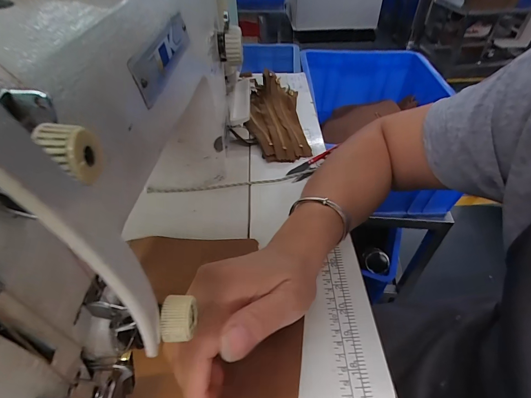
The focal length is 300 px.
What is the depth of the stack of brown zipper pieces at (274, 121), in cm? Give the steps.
Edges: (265, 69), (288, 162)
Real span ≈ 15.4 cm
Span in pixels = √((288 − 265)² + (162 − 69)²) = 96 px
Depth = focal length × real span / span in pixels = 300 × 15.4 / 96 = 48.1 cm
